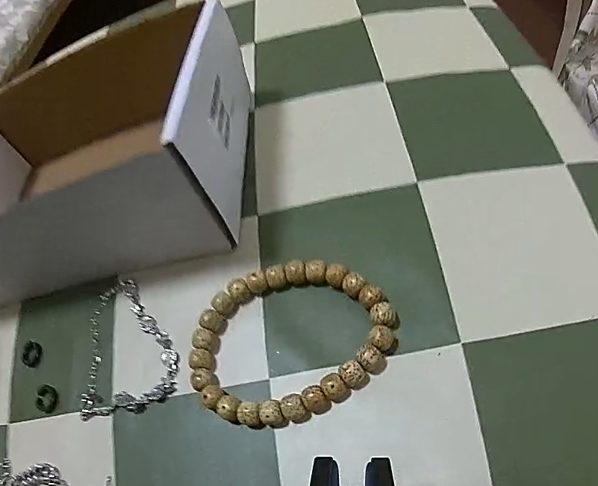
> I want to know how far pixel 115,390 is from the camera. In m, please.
0.187
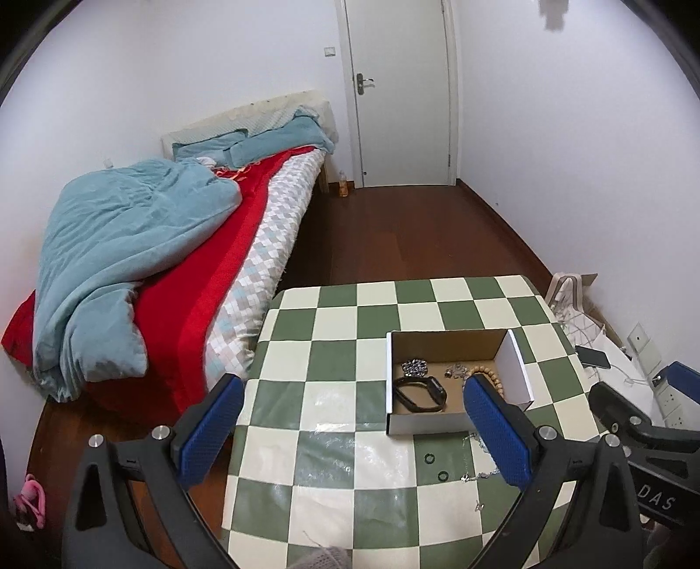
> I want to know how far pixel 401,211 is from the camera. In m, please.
1.816
